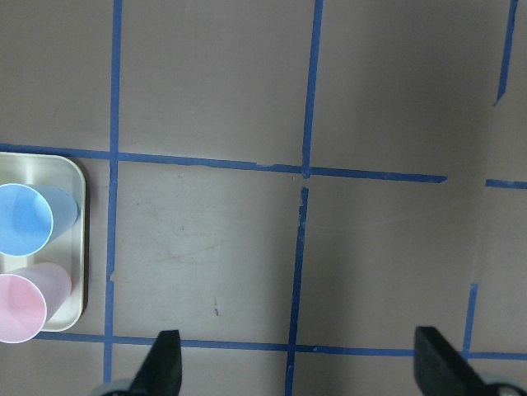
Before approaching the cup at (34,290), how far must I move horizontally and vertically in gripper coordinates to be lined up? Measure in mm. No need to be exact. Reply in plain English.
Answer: Aligning the claw with the cup at (34,290) in the gripper's frame takes 274 mm to the left and 75 mm down.
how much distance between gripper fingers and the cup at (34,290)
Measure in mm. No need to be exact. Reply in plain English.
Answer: The Euclidean distance from the gripper fingertips to the cup at (34,290) is 384 mm.
